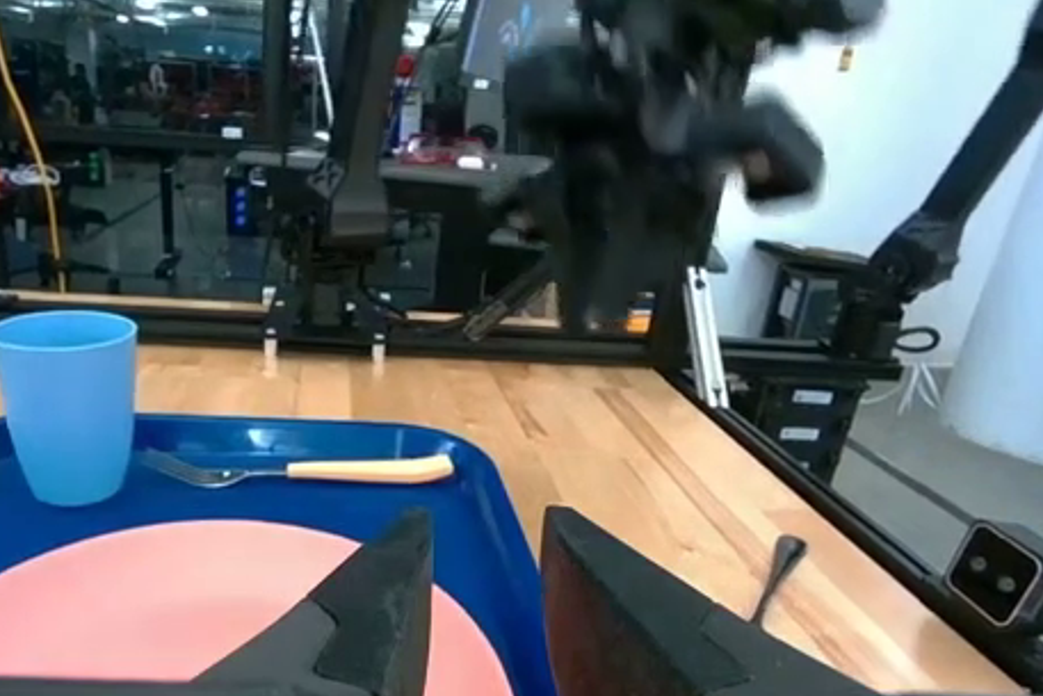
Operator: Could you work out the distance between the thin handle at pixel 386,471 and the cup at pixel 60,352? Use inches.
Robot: 8in
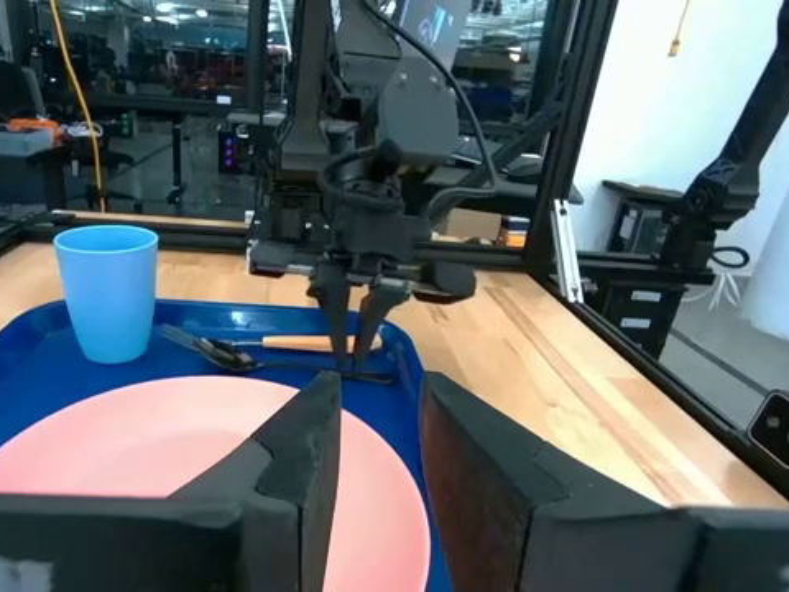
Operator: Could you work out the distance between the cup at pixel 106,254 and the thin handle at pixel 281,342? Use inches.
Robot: 7in
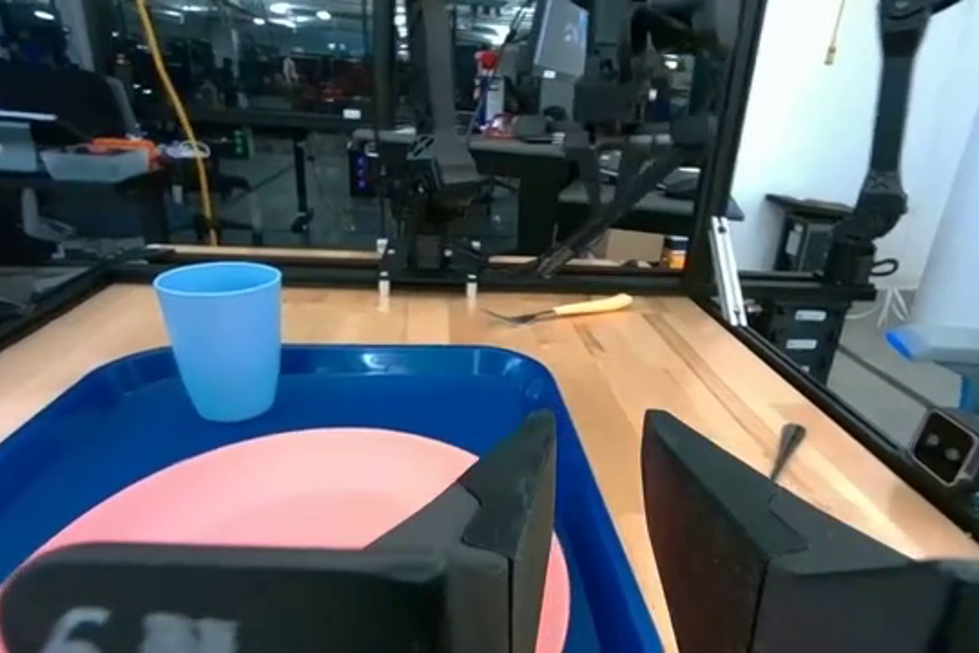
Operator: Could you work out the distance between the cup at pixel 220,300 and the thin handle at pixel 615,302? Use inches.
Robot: 18in
